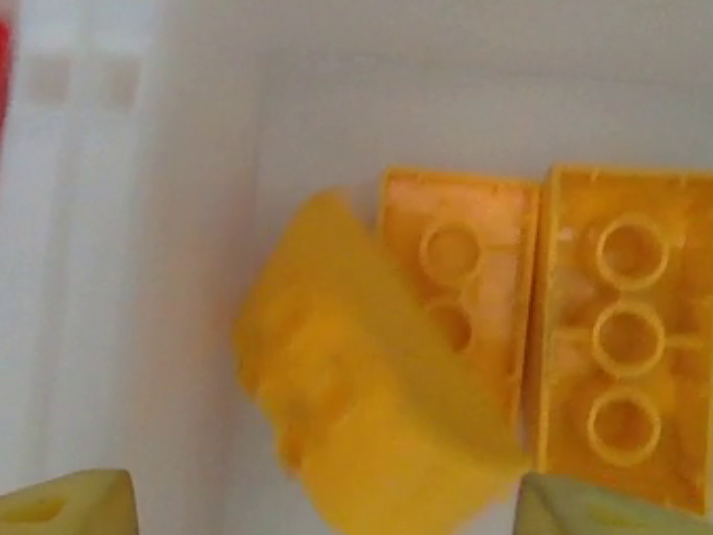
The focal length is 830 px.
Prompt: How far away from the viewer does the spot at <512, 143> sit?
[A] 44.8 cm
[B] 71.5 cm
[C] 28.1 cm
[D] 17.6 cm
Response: [D] 17.6 cm

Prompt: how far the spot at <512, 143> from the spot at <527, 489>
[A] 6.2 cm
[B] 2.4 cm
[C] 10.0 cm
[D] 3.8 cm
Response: [C] 10.0 cm

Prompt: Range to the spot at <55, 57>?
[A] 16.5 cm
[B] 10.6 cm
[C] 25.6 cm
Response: [B] 10.6 cm

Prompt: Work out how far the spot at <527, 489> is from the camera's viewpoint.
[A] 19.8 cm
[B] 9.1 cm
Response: [B] 9.1 cm

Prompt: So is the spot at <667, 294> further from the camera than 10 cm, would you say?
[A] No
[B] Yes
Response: [B] Yes

